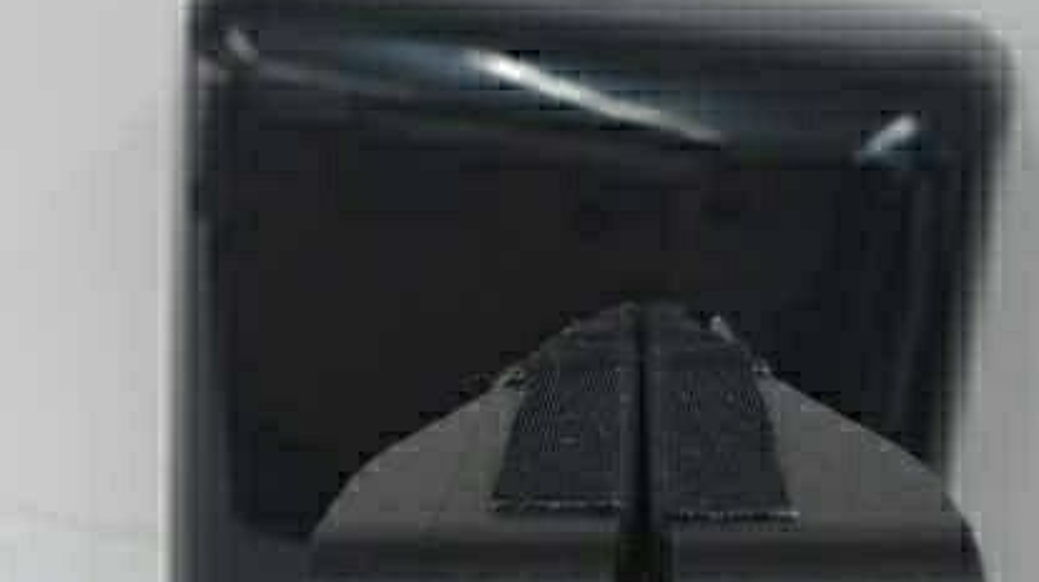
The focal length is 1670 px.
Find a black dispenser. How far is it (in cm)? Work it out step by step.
Position in the image: (588, 254)
Opposite edges: (174, 396), (954, 396)
Apparent size = 954 − 174 = 780 px
Real size ≈ 29.8 cm
Distance = focal length × real size / apparent size = 1670 × 29.8 / 780 = 63.8 cm
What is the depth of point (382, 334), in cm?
60.5
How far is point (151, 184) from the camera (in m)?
0.783
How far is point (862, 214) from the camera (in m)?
0.569
